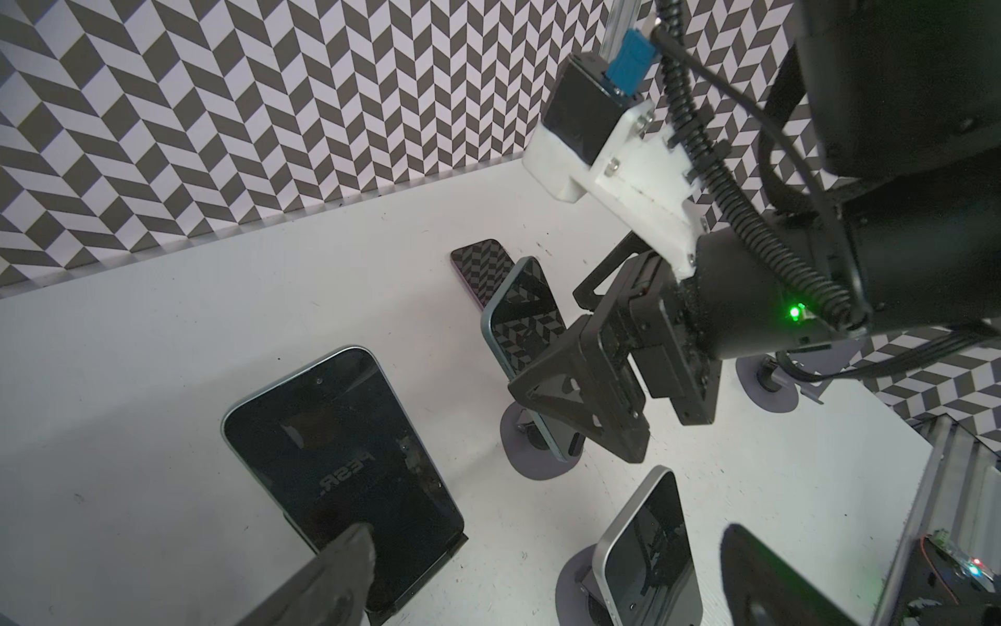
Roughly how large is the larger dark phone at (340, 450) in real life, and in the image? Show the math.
Actual span ~ 15.4 cm
Edges: (284, 379), (435, 571)
Span in pixels = sqrt((435 - 284)**2 + (571 - 379)**2) = 244 px
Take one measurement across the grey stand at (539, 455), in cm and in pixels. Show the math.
Actual span ~ 7.5 cm
Edges: (500, 422), (561, 474)
Span in pixels = sqrt((561 - 500)**2 + (474 - 422)**2) = 80 px
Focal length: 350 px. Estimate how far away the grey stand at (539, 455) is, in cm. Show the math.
Distance from the camera = focal length * actual span / span in pixels = 350 * 7.5 / 80 = 32.8 cm
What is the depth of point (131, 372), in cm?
31.0
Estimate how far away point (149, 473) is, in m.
0.275
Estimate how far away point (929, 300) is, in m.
0.112
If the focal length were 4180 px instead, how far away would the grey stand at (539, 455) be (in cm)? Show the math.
Distance from the camera = focal length * actual span / span in pixels = 4180 * 7.5 / 80 = 391.9 cm
